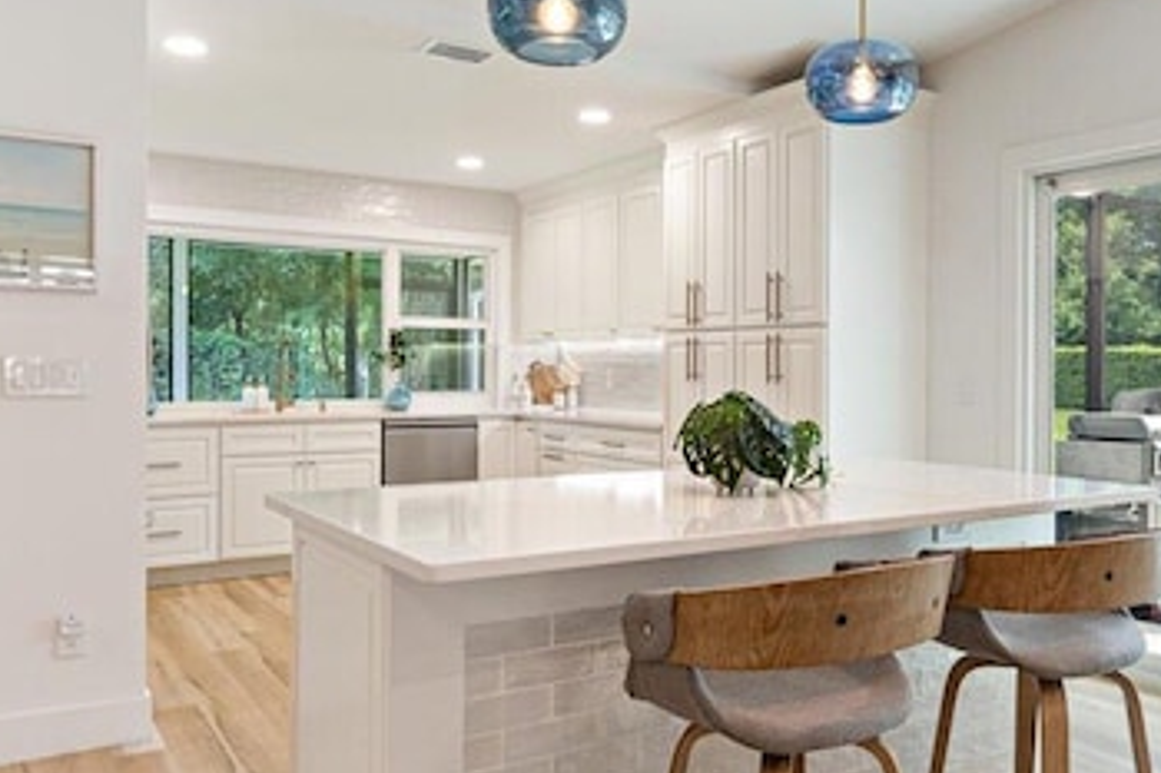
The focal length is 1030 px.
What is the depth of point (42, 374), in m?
3.16
